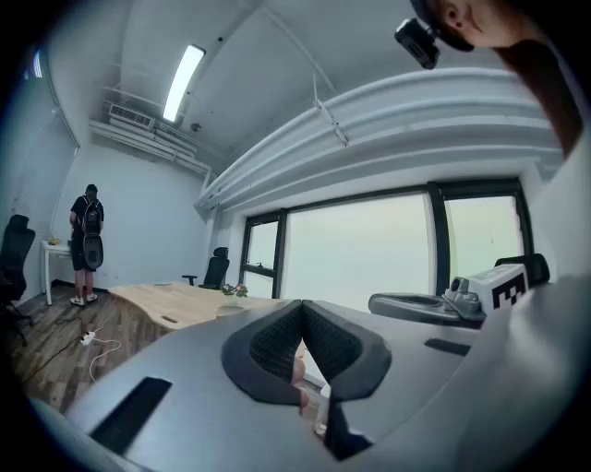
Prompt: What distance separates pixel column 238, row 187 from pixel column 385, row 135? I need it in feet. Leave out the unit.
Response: 6

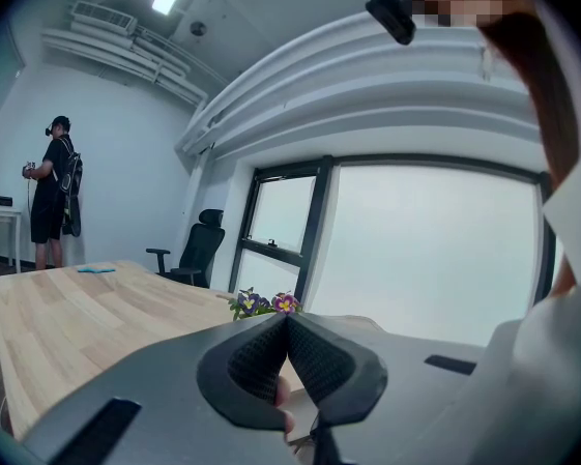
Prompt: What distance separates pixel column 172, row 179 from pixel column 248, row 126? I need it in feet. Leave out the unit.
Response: 5

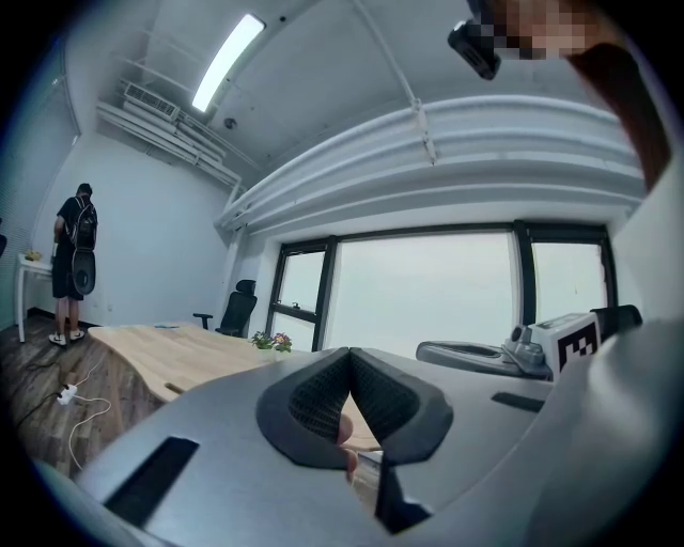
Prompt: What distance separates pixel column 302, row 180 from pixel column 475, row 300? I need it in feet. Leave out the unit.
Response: 5

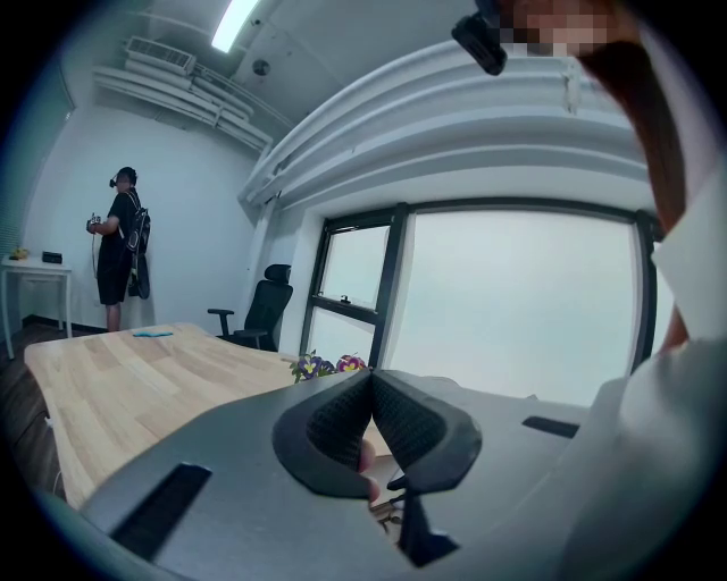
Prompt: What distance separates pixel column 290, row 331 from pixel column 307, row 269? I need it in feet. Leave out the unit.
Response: 2

